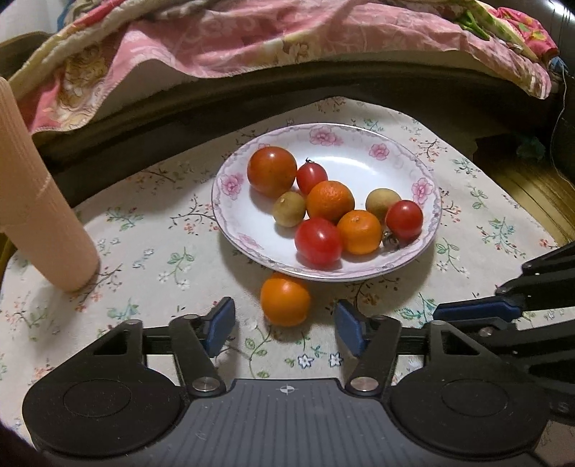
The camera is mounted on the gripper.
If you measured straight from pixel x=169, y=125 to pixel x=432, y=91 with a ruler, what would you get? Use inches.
It comes to 16.7 in.

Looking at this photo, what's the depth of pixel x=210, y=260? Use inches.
Depth: 8.0 in.

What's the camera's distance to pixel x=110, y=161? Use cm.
It's roughly 23.9 cm from the lens.

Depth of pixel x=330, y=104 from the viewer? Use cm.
Pixel x=330, y=104 sits about 29.8 cm away.

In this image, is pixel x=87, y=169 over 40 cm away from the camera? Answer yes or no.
no

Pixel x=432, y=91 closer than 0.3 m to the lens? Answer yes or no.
no

